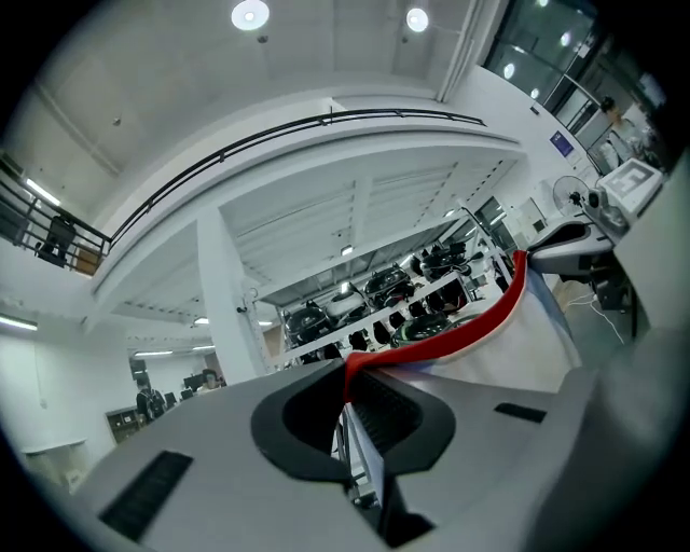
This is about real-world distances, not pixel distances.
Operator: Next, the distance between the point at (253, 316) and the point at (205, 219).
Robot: Close to 900 millimetres.
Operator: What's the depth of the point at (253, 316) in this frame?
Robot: Somewhere near 959 millimetres.
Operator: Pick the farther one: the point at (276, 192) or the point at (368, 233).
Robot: My answer is the point at (368, 233).
